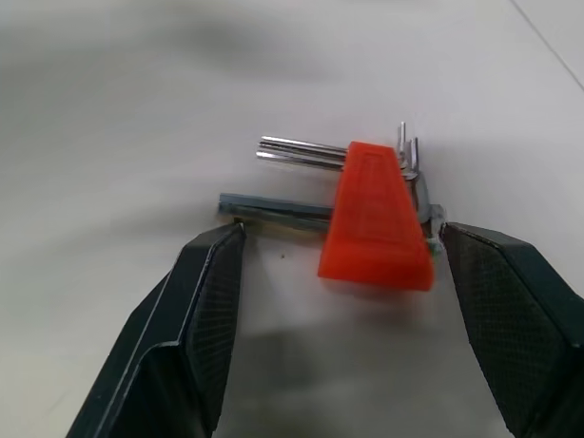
Say whether pixel (25, 289) is located less than 6 cm from the camera that shot this. Answer yes or no. no
depth from camera for pixel (9, 294)
In cm, please. No need to be exact. 8 cm
camera to pixel (271, 380) distance pls
In cm, please. No need to be exact. 8 cm
I'm checking: pixel (305, 365) further than 4 cm from the camera? Answer yes or no. yes
How long would a straight line from pixel (326, 314) to pixel (9, 294) be? In cm, please. No need to be exact. 7 cm
distance camera pixel (326, 314)
In cm, please. No need to be exact. 9 cm
What's the z-distance of pixel (377, 246) from the camera? In cm, please. No need to be exact. 9 cm
